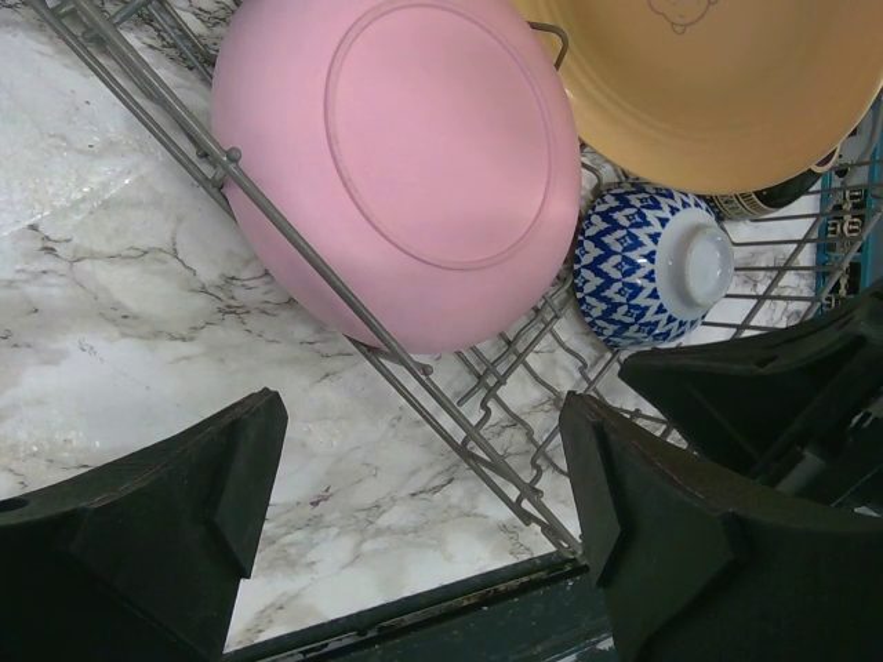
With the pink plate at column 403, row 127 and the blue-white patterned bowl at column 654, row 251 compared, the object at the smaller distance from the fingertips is the pink plate.
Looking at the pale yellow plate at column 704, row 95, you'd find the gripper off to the left in this shot.
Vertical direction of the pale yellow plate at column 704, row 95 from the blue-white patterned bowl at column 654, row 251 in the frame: up
